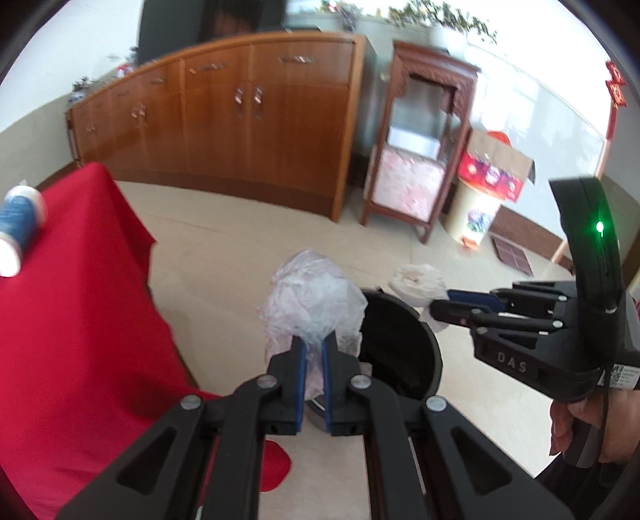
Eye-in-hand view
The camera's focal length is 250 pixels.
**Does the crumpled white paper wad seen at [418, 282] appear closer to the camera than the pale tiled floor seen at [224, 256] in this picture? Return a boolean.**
True

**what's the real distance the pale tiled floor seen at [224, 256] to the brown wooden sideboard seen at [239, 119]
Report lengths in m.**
Estimated: 0.570 m.

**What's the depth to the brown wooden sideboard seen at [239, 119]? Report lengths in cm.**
It's 82.5 cm away.

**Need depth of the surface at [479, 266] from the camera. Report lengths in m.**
The surface at [479, 266] sits about 0.912 m away.

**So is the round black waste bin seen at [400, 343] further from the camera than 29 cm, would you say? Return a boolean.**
True

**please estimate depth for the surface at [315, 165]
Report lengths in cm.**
Roughly 88.4 cm.

